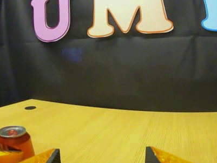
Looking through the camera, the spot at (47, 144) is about 42.4 cm away.
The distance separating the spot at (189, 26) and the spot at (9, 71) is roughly 113.4 cm.
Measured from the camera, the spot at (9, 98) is 111.8 cm away.
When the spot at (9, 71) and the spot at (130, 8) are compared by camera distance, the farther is the spot at (9, 71).
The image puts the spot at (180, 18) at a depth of 59.1 cm.
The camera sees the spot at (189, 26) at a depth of 58.4 cm.
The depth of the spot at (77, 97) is 86.1 cm.
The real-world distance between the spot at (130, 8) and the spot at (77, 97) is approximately 54.8 cm.
